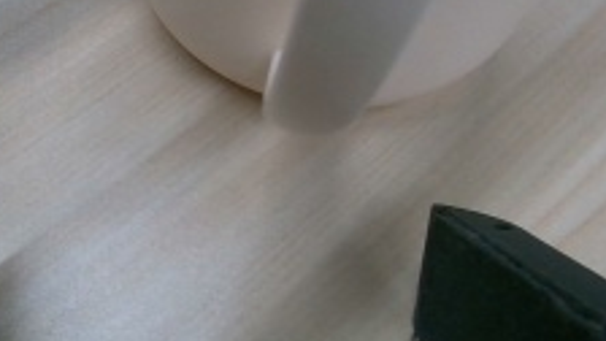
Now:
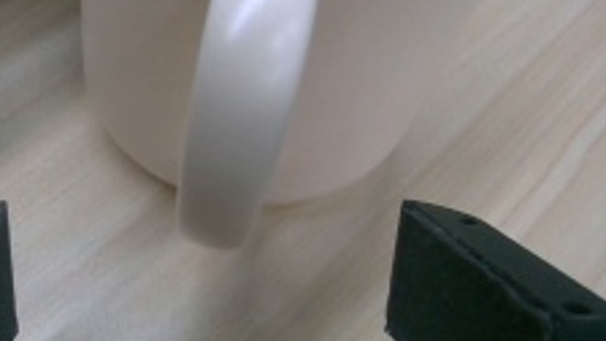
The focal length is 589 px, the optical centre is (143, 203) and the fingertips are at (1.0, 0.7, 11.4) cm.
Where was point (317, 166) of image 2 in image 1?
[411, 66]
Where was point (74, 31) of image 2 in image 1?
out of view
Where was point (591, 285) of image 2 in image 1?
out of view
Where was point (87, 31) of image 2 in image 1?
out of view
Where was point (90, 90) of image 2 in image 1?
out of view
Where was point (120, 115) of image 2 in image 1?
[180, 5]
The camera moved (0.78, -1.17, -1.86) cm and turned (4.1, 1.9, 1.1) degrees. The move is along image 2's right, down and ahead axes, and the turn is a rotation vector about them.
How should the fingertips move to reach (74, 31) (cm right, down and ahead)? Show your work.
Match in image 1: out of view, so can't triangulate
Depth by eye ≈ 17.1 cm
Right of the camera = (x - centre x) × depth / focal length = (74 - 143) × 17.1 / 589 = -2.0 cm
Down from the camera = (y - centre y) × depth / focal length = (31 - 203) × 17.1 / 589 = -5.0 cm
From the fingertips = (right, down, depth) - fingertips = (-2.0, -5.0, 17.1) - (1.0, 0.7, 11.4) = (-3.0, -5.7, 5.7) cm
If I closed now, would that point be between the fingertips? no
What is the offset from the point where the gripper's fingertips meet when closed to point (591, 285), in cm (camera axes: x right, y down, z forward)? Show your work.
Match in image 1: out of view, so can't triangulate
Depth by eye ≈ 13.5 cm
Right of the camera = (x - centre x) × depth / focal length = (591 - 143) × 13.5 / 589 = 10.3 cm
Down from the camera = (y - centre y) × depth / focal length = (285 - 203) × 13.5 / 589 = 1.9 cm
From the fingertips = (right, down, depth) - fingertips = (10.3, 1.9, 13.5) - (1.0, 0.7, 11.4) = (9.3, 1.2, 2.1) cm
If I closed now, would that point be between the fingertips? no
